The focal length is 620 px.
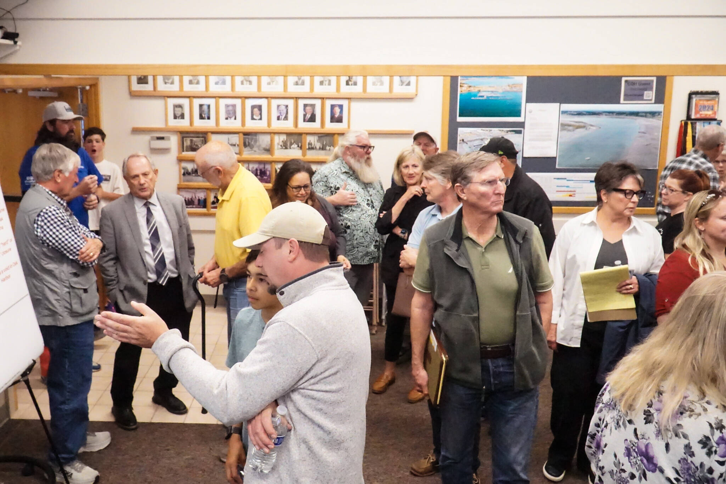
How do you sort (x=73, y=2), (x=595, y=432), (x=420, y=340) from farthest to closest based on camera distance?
(x=73, y=2), (x=420, y=340), (x=595, y=432)

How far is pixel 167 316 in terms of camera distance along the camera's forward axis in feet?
11.8

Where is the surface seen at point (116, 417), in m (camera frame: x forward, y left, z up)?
(3.60, 1.43, -1.02)

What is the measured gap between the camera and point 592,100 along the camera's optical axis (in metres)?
3.46

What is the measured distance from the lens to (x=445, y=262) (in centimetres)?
236

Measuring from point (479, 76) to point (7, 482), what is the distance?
3.15 metres

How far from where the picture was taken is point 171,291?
3568 mm

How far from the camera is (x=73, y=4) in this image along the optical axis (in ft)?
10.9

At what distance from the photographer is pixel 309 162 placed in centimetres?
419

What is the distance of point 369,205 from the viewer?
13.7 ft

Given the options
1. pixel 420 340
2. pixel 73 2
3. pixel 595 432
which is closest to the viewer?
pixel 595 432

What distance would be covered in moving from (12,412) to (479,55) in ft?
11.0

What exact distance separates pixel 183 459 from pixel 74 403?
0.61 metres

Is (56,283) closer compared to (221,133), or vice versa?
(56,283)

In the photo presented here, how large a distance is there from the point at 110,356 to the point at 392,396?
2151 mm

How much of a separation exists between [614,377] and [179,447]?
98.0 inches

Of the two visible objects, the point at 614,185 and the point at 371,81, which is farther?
the point at 371,81

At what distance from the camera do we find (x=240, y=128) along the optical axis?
3844 mm

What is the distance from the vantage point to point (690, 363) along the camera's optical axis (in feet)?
4.71

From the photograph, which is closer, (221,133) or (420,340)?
(420,340)

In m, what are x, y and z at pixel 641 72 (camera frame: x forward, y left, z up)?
(3.35, -1.50, 0.92)

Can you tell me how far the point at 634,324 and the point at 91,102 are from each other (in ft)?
10.7

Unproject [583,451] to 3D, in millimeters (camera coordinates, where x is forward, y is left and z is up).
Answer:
(3066, -1088, -1035)
